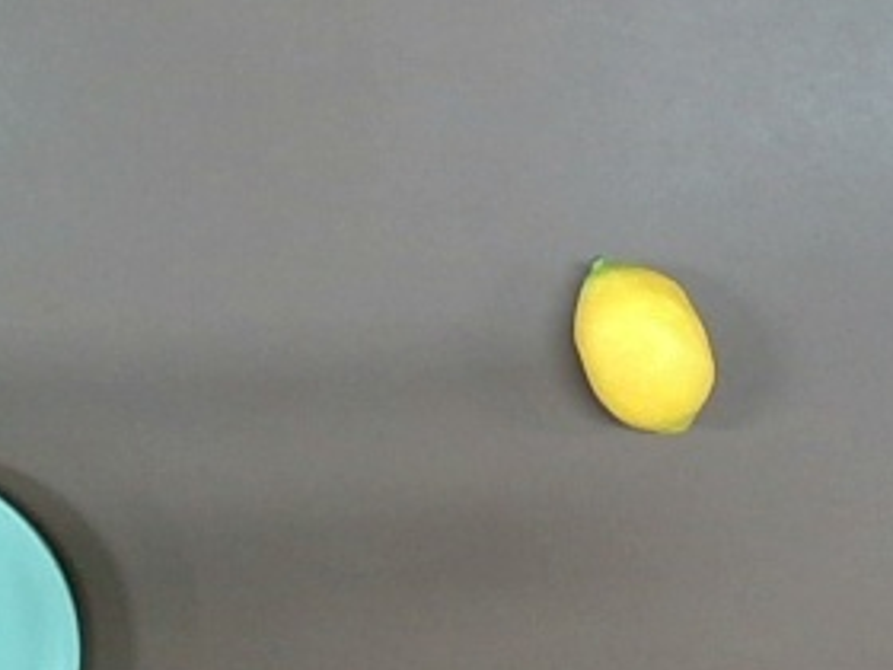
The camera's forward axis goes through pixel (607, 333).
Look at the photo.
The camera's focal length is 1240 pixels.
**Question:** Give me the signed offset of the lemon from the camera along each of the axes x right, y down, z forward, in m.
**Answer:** (0.018, 0.009, 0.575)

